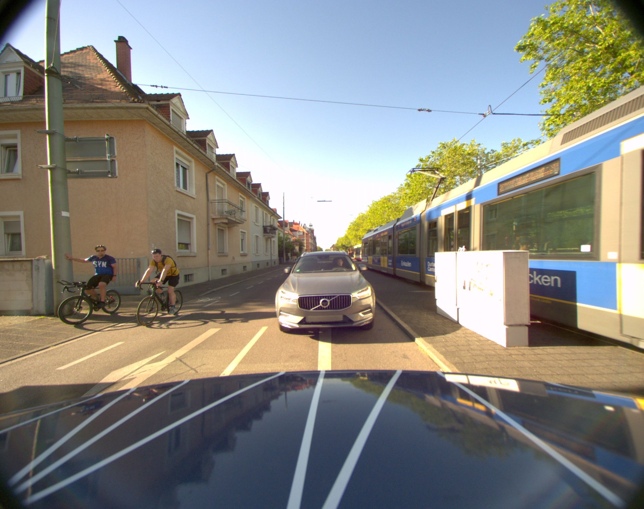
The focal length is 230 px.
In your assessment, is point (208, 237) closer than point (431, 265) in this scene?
No

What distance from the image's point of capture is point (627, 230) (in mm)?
2960

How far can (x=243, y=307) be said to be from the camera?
25.1ft

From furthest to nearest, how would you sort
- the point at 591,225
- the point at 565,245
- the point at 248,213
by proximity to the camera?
1. the point at 248,213
2. the point at 565,245
3. the point at 591,225

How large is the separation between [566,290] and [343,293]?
10.8 feet

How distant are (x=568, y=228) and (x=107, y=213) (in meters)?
13.8

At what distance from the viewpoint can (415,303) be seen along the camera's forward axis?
22.8ft

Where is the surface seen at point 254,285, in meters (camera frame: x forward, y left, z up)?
(13.40, 4.09, -1.67)

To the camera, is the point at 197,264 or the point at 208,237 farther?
the point at 208,237

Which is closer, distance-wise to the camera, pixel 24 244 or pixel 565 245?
pixel 565 245

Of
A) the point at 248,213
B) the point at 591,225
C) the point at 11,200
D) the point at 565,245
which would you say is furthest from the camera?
the point at 248,213

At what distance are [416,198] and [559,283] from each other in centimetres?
2709

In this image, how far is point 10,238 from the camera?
961cm

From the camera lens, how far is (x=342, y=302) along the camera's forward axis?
379 centimetres

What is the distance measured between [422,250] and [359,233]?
2526 inches

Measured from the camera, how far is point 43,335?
5.07 meters

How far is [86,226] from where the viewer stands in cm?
921

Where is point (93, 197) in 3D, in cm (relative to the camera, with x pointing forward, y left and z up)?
(919, 935, 240)

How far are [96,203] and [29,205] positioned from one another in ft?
8.90

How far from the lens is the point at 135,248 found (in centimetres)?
926

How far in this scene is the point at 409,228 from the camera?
9.66m

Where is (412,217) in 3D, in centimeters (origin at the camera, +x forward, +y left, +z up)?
(974, -384, 169)

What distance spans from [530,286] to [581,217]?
132cm
